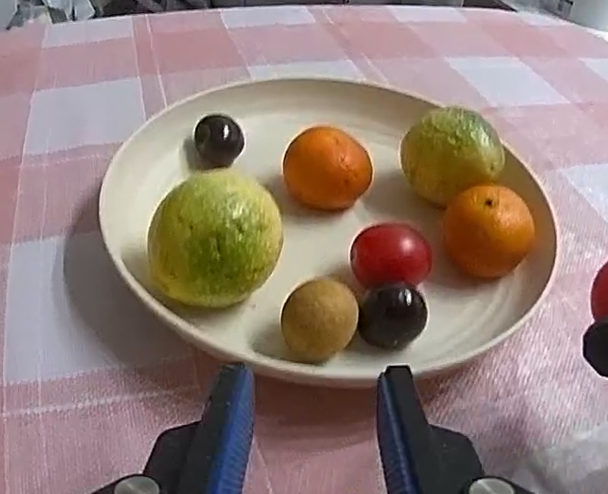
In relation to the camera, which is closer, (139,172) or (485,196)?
(485,196)

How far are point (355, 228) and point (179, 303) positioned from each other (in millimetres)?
88

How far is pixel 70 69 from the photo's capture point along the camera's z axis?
0.36 meters

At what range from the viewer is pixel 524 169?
0.27 meters

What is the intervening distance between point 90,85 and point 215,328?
8.59 inches

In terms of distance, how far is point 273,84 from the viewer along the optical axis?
30.7cm

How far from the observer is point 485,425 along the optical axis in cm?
19.3

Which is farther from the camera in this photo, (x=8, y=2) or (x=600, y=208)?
(x=8, y=2)

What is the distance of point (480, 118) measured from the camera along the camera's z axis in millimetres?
256

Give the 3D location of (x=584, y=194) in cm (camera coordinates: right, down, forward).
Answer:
(15.9, -2.9, 30.3)

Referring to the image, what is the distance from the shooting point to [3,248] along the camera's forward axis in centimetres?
23.5

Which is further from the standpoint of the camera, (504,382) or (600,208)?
(600,208)

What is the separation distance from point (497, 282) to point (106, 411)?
16.4 cm

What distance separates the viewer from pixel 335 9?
476mm

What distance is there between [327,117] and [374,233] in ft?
0.38

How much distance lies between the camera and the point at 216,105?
296 mm

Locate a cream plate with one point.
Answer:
(140, 243)

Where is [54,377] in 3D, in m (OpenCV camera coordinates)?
(-0.089, 0.047, 0.192)
